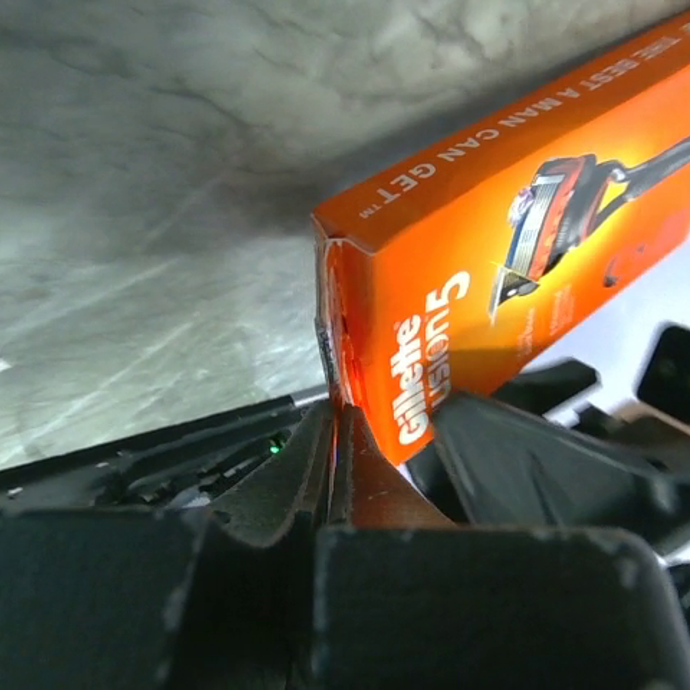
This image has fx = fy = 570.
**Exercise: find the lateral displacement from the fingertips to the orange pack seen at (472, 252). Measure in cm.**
right: 3.4

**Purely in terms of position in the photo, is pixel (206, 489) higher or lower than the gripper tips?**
lower

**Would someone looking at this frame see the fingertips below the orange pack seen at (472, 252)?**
yes

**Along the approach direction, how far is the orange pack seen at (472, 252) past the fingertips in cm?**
3.3

